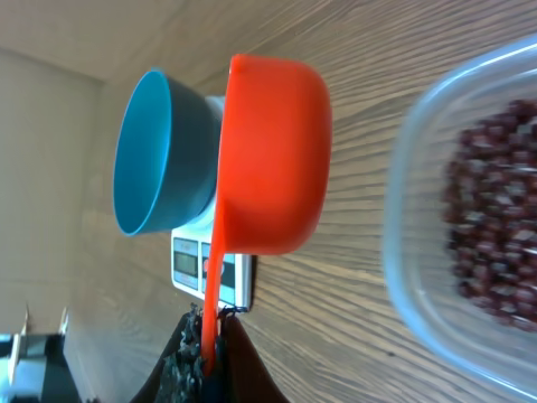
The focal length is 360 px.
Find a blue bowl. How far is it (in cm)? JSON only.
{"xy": [151, 141], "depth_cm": 44.2}
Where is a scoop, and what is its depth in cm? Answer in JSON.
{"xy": [275, 134], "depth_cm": 9.2}
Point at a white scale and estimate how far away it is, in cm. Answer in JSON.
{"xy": [191, 235], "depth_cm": 41.7}
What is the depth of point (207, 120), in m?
0.33
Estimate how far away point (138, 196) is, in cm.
42.9
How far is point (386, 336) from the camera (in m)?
0.23
